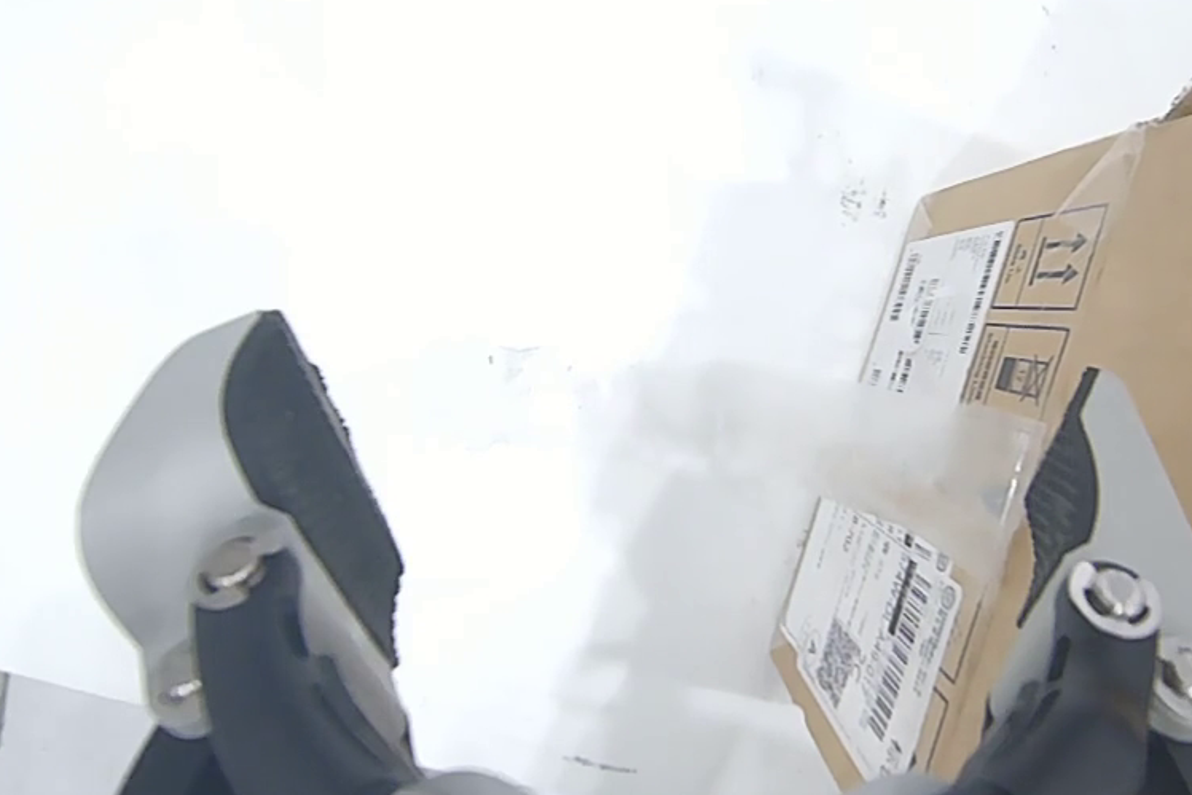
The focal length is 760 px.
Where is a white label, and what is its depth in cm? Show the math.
Location: (870, 610)
Edges: (835, 729), (896, 528)
Span in pixels = sqrt((896 - 835)^2 + (729 - 528)^2) = 210 px
True span ≈ 7.6 cm
Depth = focal length * true span / span in pixels = 760 * 7.6 / 210 = 27.5 cm
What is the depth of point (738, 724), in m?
0.373
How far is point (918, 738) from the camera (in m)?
0.214
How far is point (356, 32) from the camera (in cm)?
32.7
